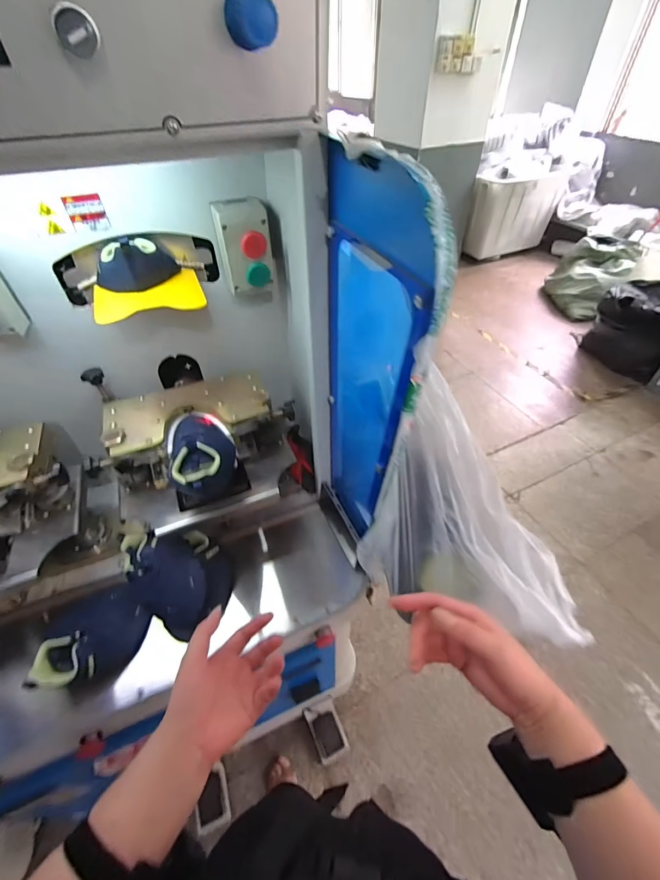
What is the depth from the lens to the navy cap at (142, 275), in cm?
55.4
